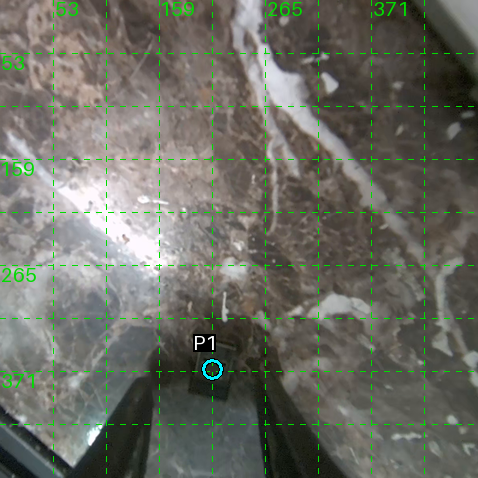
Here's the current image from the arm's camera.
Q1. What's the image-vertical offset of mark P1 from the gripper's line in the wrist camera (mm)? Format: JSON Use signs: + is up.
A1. {"up_mm": 7}

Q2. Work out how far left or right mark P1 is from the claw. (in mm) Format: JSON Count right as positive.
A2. {"right_mm": 2}

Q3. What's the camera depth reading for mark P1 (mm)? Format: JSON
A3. {"answer_mm": 94}

